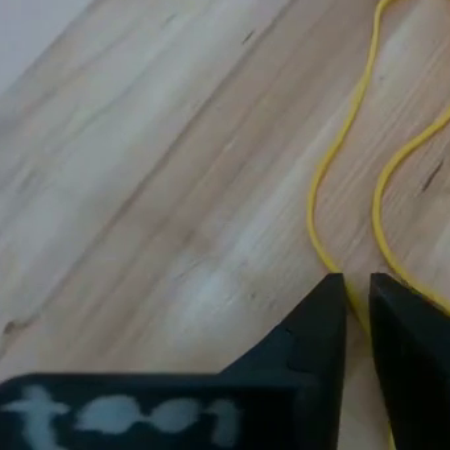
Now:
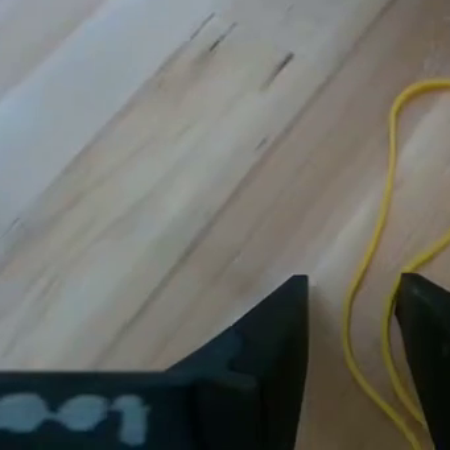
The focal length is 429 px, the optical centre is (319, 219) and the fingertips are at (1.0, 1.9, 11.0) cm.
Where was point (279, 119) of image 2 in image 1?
[267, 11]
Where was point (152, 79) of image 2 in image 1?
out of view
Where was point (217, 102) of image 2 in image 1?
out of view
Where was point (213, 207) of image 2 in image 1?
[201, 99]
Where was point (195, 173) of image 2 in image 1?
[181, 67]
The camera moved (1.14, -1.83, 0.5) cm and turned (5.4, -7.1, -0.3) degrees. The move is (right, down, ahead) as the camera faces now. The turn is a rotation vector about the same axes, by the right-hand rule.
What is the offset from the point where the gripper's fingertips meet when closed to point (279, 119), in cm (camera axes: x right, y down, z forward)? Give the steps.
Same point in image 1: (267, 11)
Lens distortion: small
Without the rotation = (267, 11) rotated by (-5.4, 7.1, 0.3) degrees = (322, 60)
Shift in y = 60 - 119 = -59 px
Pixels from centre = 60 - 219 = -159 px
Depth = (focal length * move down - pixels from centre * move ahead) / shift = (429 * (-1.83) - (-159) * 0.5) / (-59) = (-785.07 - (-79.5)) / (-59) = -705.57 / (-59) = 12.0 cm
Right of the camera = (x - centre x) * depth / focal length = (279 - 319) * 12.0 / 429 = -1.1 cm
Down from the camera = (y - centre y) * depth / focal length = (119 - 219) * 12.0 / 429 = -2.8 cm
From the fingertips = (right, down, depth) - fingertips = (-1.1, -2.8, 12.0) - (1.0, 1.9, 11.0) = (-2.1, -4.7, 1.0) cm
Would closing now pinch that exact spot? no
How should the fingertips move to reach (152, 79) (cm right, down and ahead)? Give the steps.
Same point in image 1: out of view, so can't triangulate
Depth by eye ~ 13.3 cm
Right of the camera = (x - centre x) * depth / focal length = (152 - 319) * 13.3 / 429 = -5.2 cm
Down from the camera = (y - centre y) * depth / focal length = (79 - 219) * 13.3 / 429 = -4.3 cm
From the fingertips = (right, down, depth) - fingertips = (-5.2, -4.3, 13.3) - (1.0, 1.9, 11.0) = (-6.2, -6.2, 2.3) cm
Would closing now pinch that exact spot? no
